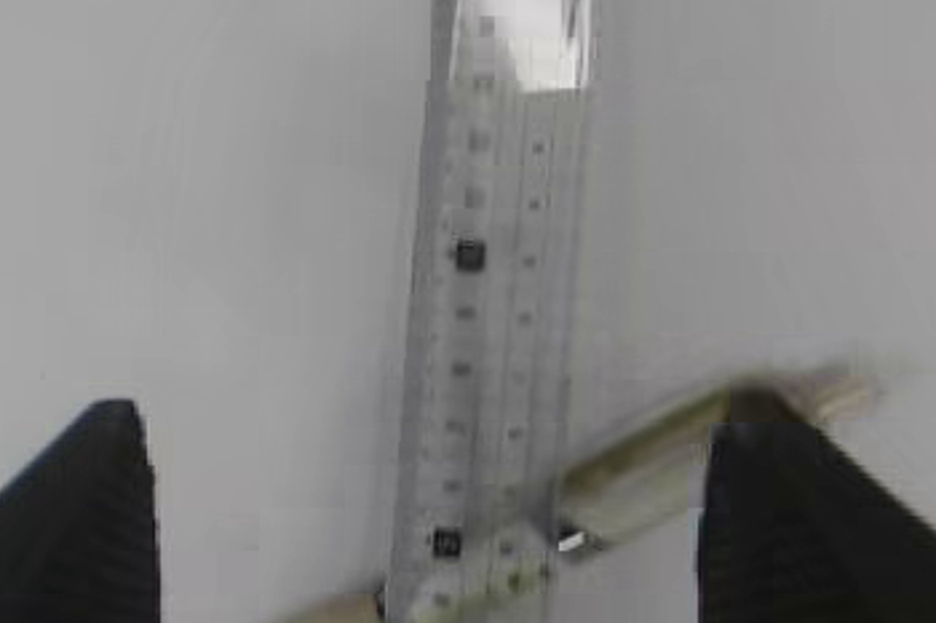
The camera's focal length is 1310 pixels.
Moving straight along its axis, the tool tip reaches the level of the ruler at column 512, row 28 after 12.3 centimetres.
